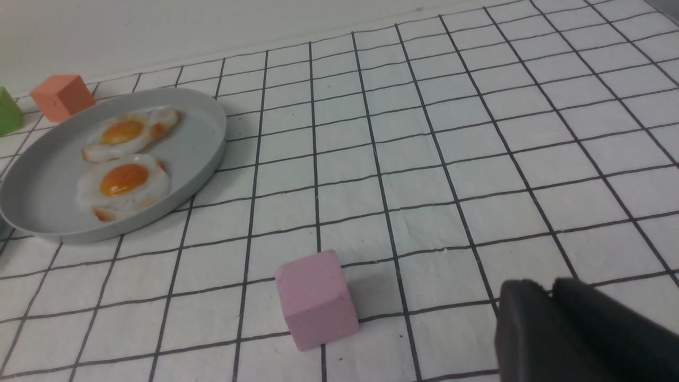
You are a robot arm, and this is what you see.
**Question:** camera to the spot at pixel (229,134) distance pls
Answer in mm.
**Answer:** 421 millimetres.

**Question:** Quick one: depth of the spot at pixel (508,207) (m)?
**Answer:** 0.305 metres.

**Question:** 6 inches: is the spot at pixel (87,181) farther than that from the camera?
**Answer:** Yes.

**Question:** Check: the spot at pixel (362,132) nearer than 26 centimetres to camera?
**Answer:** No.

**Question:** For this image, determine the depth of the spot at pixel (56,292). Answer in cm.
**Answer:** 31.8 centimetres.

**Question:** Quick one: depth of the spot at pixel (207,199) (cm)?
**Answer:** 36.1 centimetres.

